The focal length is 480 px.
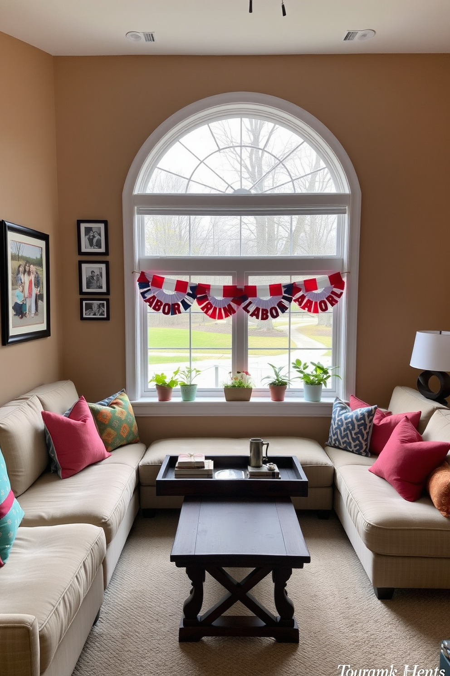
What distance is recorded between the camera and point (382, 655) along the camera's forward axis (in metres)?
2.08

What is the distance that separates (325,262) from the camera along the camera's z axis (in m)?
3.86

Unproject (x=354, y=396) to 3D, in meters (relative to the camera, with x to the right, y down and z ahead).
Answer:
(1.00, 0.45, 3.73)

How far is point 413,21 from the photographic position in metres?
3.11

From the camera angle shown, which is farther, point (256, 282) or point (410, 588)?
point (256, 282)

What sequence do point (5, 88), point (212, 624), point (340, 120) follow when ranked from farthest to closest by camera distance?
point (340, 120), point (5, 88), point (212, 624)

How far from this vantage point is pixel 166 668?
6.61ft

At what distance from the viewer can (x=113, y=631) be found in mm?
2240

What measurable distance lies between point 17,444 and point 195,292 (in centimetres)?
177

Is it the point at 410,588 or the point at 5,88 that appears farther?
the point at 5,88

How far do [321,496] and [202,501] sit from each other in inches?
41.2

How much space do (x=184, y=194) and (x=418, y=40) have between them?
6.45ft

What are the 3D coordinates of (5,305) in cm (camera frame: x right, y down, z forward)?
(-136, -20, 299)

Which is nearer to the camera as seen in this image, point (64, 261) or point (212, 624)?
point (212, 624)

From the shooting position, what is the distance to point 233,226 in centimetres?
390

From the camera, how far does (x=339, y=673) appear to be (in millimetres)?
1983

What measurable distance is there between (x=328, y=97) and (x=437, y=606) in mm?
3407

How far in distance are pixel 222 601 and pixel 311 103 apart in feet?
11.1

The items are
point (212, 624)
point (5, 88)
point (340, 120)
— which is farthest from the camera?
point (340, 120)

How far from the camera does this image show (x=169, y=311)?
152 inches

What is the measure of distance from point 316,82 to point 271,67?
36 centimetres

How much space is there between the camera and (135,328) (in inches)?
151

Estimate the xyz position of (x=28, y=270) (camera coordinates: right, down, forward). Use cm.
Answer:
(-133, -46, 328)
